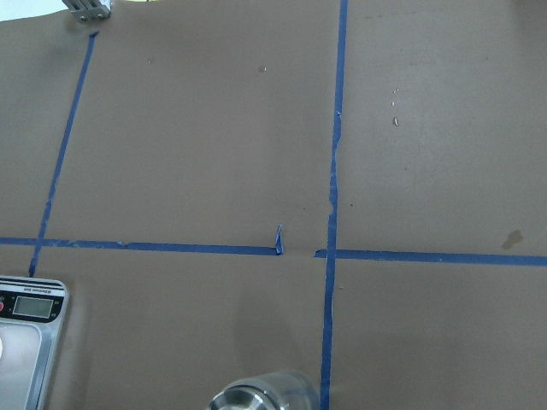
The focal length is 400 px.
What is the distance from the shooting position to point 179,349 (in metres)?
0.444

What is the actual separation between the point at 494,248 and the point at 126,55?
1.868 ft

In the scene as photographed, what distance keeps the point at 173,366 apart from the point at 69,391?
13.1cm

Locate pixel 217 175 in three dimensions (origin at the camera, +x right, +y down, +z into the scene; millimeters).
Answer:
(-73, -36, 505)

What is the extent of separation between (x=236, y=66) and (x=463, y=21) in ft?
0.983

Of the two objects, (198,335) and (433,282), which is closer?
(433,282)

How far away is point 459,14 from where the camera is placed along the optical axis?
50.0cm

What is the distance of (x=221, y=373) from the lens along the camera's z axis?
1.394ft

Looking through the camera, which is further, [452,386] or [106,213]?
[106,213]

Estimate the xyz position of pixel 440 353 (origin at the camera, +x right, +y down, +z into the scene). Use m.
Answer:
(0.162, 0.146, 0.384)

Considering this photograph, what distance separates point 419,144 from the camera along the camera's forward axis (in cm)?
45.8

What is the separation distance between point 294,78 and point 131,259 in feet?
1.035

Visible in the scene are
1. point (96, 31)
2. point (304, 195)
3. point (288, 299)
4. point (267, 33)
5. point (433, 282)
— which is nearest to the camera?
point (433, 282)

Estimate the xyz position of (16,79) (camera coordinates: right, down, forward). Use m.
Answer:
(-0.426, -0.206, 0.651)

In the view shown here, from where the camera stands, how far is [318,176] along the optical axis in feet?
1.553

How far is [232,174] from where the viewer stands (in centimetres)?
50.1

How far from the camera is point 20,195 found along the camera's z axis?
22.37 inches

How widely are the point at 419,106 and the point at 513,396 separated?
0.318 metres

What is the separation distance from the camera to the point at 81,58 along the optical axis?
0.630m

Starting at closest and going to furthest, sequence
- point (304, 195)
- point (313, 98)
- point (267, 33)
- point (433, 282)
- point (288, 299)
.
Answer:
1. point (433, 282)
2. point (288, 299)
3. point (304, 195)
4. point (313, 98)
5. point (267, 33)

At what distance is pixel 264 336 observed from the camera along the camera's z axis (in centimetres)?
42.8

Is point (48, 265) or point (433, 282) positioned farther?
point (48, 265)

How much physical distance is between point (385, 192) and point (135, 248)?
0.312 metres
